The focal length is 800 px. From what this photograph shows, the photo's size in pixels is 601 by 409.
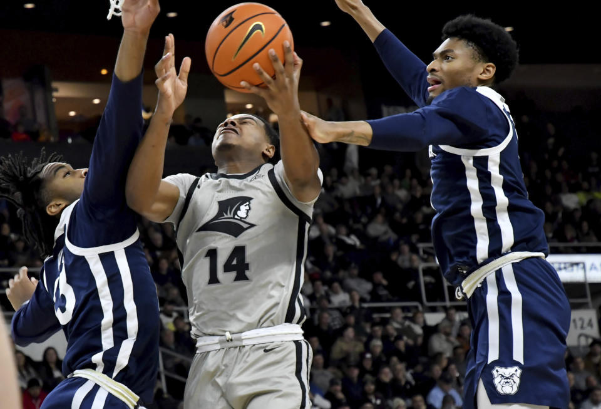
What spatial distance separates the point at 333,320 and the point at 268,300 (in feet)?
30.4

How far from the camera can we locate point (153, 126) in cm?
308

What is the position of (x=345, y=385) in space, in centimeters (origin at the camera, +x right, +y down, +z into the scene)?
(64, 258, 1142)

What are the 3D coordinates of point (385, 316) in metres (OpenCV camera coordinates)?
(1.41, 1.87, 13.34)

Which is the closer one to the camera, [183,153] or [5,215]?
[5,215]

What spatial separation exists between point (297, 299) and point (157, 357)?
0.64m

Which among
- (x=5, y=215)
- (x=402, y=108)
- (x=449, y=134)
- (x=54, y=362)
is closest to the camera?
(x=449, y=134)

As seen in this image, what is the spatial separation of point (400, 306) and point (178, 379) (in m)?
4.77

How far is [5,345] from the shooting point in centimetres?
111

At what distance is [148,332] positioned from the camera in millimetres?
3131

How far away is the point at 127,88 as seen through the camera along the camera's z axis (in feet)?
9.75

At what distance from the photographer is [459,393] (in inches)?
471

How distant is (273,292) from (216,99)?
50.4 feet

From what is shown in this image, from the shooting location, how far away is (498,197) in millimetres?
3379

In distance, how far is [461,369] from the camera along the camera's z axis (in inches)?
488

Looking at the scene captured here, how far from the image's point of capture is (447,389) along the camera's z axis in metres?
11.7

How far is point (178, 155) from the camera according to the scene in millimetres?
16438

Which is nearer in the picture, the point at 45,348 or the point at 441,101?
the point at 441,101

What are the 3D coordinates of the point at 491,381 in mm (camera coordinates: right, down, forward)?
(754, 699, 3158)

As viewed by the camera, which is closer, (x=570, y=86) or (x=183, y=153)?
(x=183, y=153)

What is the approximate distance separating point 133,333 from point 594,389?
11088mm

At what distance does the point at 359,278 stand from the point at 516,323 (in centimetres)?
1084

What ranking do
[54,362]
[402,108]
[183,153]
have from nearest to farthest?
[54,362] < [183,153] < [402,108]
